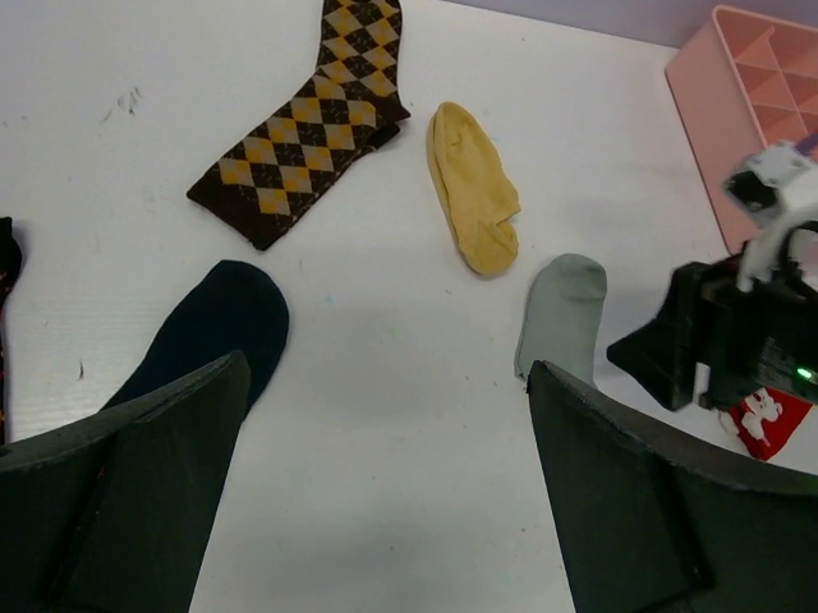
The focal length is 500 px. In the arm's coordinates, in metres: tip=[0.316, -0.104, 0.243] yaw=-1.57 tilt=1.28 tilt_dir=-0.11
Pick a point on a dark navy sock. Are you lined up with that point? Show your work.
Dark navy sock: pixel (234, 312)
Spot straight below the gripper: (287, 447)
Gap right in the image ≈ -0.048 m
Gap up in the image ≈ 0.090 m
Image right, in the arm's axes = (cos(yaw), sin(yaw)) = (cos(-1.57), sin(-1.57)) = (0.001, -1.000)
Image up, in the arm's axes = (-sin(yaw), cos(yaw)) = (1.000, 0.001)
Move = gap right × image right + gap up × image up = -0.048 × (0.001, -1.000) + 0.090 × (1.000, 0.001) = (0.090, 0.048) m
Goal = tip + move = (0.316, -0.104) + (0.090, 0.048) = (0.406, -0.056) m
Distance to move = √(0.090² + 0.048²) = 0.102 m
Lined up (within 0.02 m)? 0.102 ≥ 0.02, so no
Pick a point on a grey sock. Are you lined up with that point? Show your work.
Grey sock: pixel (566, 296)
Spot straight below the gripper: (287, 447)
Gap right in the image ≈ 0.237 m
Gap up in the image ≈ 0.143 m
Image right, in the arm's axes = (cos(yaw), sin(yaw)) = (cos(-1.57), sin(-1.57)) = (0.001, -1.000)
Image up, in the arm's axes = (-sin(yaw), cos(yaw)) = (1.000, 0.001)
Move = gap right × image right + gap up × image up = 0.237 × (0.001, -1.000) + 0.143 × (1.000, 0.001) = (0.143, -0.237) m
Goal = tip + move = (0.316, -0.104) + (0.143, -0.237) = (0.459, -0.341) m
Distance to move = √(0.143² + (-0.237)²) = 0.277 m
Lined up (within 0.02 m)? 0.277 ≥ 0.02, so no
